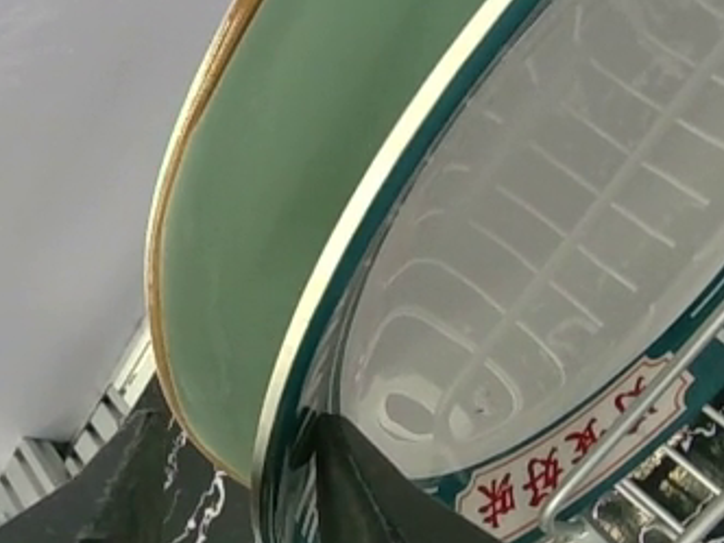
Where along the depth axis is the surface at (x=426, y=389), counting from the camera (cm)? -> 20.3 cm.
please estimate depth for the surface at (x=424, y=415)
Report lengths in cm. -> 20.5 cm.
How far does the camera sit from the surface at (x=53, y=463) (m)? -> 0.714 m.
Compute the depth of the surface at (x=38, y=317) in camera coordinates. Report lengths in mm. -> 666 mm.
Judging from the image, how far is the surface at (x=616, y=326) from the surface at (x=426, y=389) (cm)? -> 6.5 cm.
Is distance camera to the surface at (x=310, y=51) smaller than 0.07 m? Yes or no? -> No.
